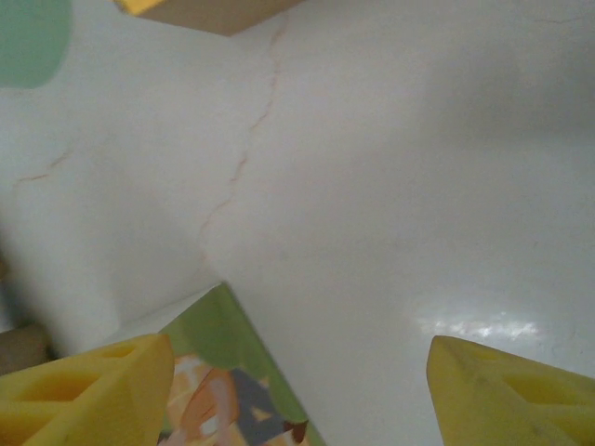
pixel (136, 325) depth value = 229 millimetres.
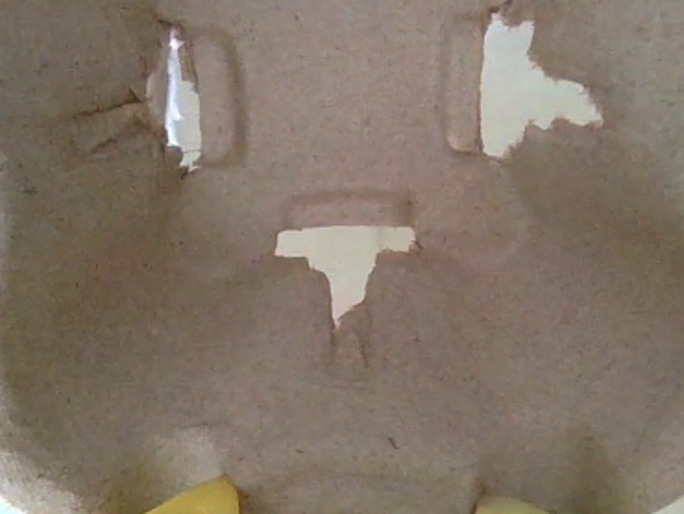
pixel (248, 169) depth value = 110 millimetres.
